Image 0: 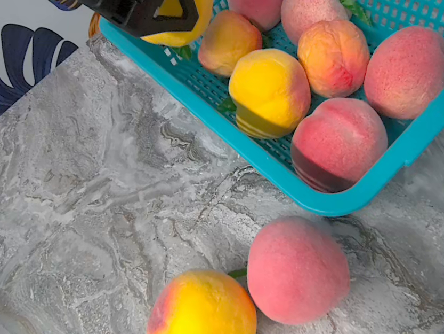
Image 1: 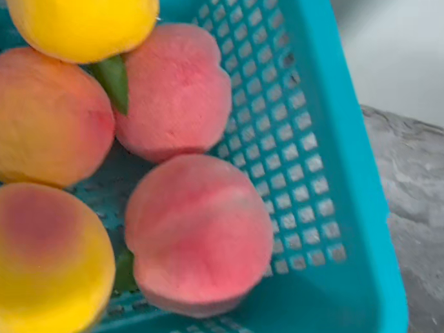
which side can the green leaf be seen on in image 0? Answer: right
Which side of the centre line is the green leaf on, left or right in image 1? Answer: left
